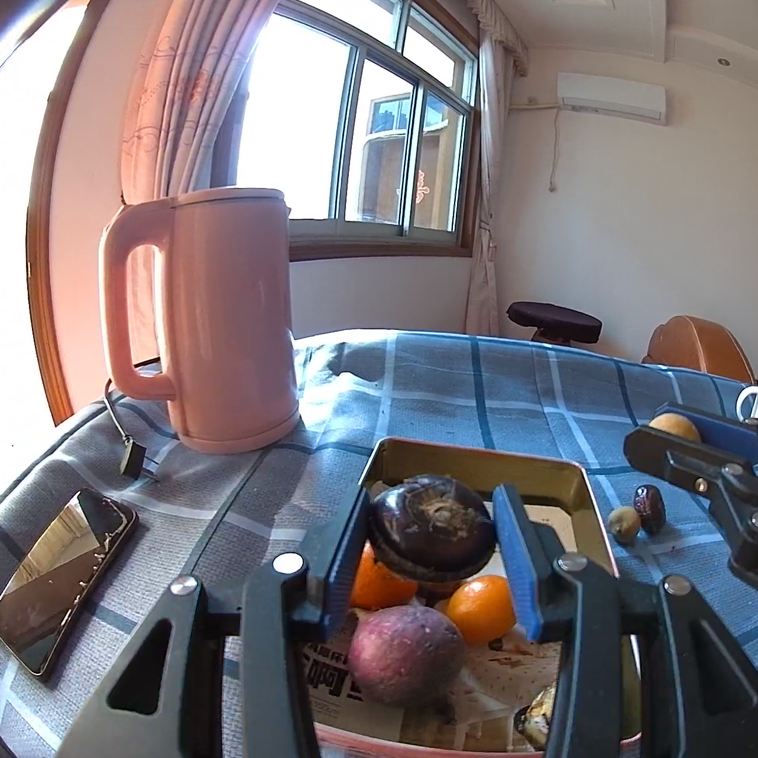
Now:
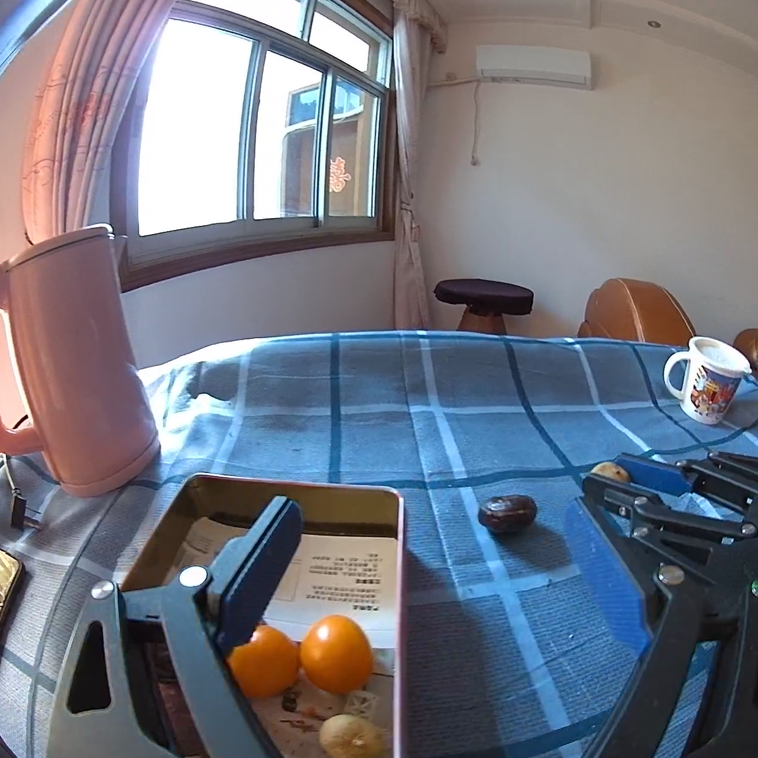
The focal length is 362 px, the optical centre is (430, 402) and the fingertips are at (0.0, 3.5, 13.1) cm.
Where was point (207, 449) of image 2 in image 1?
[360, 422]
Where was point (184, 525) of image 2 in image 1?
[370, 485]
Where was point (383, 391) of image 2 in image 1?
[520, 391]
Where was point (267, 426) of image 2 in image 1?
[417, 409]
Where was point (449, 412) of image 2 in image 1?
[574, 416]
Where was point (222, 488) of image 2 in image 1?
[414, 453]
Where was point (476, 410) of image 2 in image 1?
[595, 417]
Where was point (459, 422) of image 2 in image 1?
[584, 424]
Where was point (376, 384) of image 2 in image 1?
[513, 385]
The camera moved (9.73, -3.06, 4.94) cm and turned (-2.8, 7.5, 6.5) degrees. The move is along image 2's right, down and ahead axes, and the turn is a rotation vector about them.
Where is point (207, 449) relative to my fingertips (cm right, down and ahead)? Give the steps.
Same point in image 1: (360, 422)
Lens distortion: too large to triangulate
Depth ≈ 29.0 cm
Right of the camera ≈ -20.9 cm
Down from the camera ≈ 4.4 cm
Offset = (right, down, depth) - fingertips = (-20.9, 4.4, 29.0) - (0.0, 3.5, 13.1) = (-20.9, 0.9, 15.9) cm
Between the fingers? no
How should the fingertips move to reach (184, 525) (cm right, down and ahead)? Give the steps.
Same point in image 1: (370, 485)
Lens distortion: too large to triangulate
Depth ≈ 19.2 cm
Right of the camera ≈ -16.5 cm
Down from the camera ≈ 8.3 cm
Offset = (right, down, depth) - fingertips = (-16.5, 8.3, 19.2) - (0.0, 3.5, 13.1) = (-16.5, 4.8, 6.1) cm
Between the fingers? no
